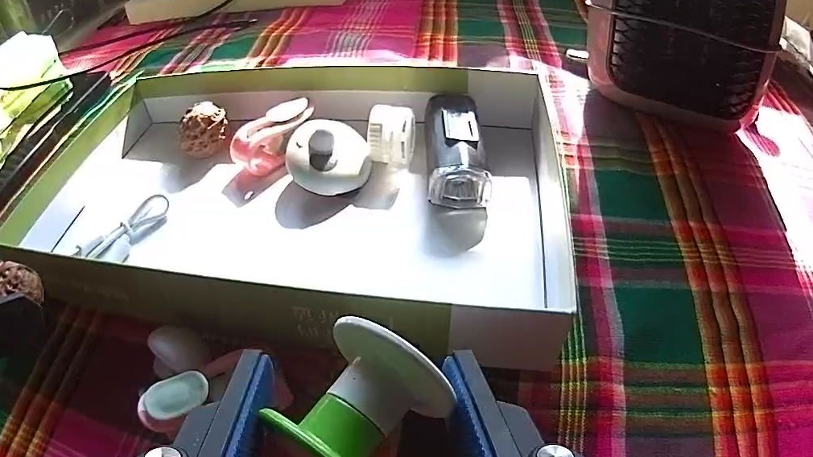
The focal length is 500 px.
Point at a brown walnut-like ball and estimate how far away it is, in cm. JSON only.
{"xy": [201, 133], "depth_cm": 25.2}
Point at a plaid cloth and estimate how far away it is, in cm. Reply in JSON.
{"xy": [765, 339], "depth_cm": 14.7}
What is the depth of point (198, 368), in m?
0.16
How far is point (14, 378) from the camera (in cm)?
17.9
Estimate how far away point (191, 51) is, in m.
0.39
